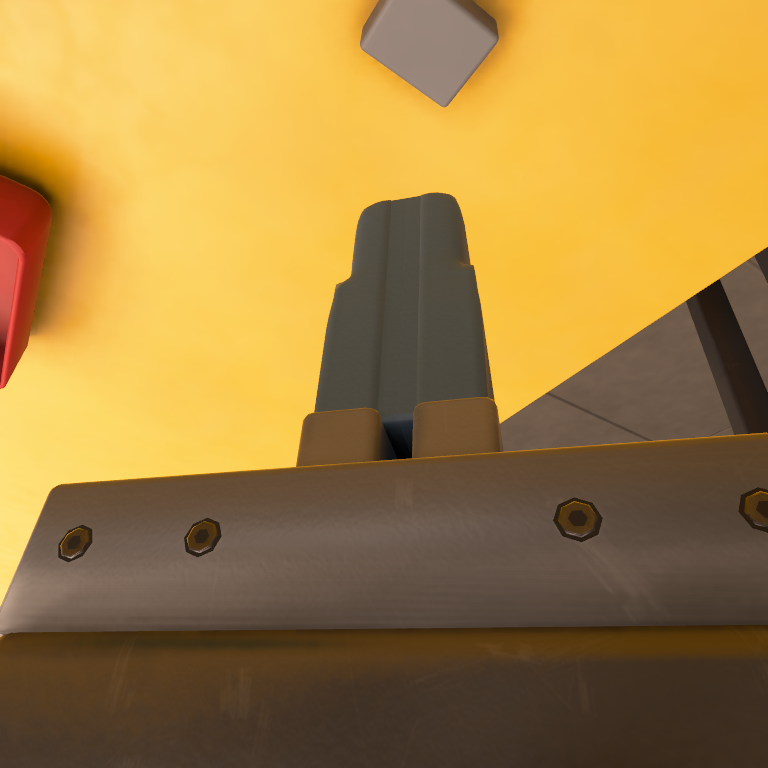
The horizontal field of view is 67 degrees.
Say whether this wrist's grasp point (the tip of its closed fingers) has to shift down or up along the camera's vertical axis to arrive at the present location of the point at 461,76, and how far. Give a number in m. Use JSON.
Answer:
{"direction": "up", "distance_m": 0.082}

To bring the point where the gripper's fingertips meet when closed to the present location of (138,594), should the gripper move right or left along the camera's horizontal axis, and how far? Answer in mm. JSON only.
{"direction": "left", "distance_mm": 37}

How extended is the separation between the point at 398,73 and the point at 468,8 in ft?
0.098

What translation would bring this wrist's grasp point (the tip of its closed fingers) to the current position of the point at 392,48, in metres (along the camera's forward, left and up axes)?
(0.069, 0.006, 0.088)

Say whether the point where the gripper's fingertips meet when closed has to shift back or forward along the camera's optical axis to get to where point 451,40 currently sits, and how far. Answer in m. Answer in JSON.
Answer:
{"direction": "forward", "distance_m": 0.066}

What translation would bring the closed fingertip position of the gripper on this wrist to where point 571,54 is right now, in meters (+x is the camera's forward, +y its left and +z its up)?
(0.082, -0.059, 0.093)

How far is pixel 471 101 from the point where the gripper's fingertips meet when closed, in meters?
0.131

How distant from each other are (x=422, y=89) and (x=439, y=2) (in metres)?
0.028

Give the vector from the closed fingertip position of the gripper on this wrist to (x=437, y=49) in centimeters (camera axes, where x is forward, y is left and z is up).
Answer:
(6.9, -0.9, 8.7)

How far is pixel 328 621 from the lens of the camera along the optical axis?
0.061 meters

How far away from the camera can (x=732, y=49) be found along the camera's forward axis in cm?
20.7

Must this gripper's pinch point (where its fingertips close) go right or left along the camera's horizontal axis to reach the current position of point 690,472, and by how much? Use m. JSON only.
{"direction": "right", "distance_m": 0.023}

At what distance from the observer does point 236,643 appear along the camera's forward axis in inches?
2.41

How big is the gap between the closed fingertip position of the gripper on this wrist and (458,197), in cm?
14.6

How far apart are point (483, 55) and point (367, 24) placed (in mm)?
41

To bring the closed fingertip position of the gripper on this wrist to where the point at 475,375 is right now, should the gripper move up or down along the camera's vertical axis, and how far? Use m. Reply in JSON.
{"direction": "down", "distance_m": 0.024}

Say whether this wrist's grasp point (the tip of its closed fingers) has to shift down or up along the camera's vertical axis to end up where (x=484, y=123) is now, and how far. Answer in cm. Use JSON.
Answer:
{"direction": "up", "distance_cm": 7.8}

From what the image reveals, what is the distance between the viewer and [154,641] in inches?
2.50

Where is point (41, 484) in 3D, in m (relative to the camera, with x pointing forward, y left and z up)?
(0.521, 0.305, -0.090)

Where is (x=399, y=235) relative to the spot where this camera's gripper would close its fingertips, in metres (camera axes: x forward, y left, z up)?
(-0.022, 0.006, 0.002)
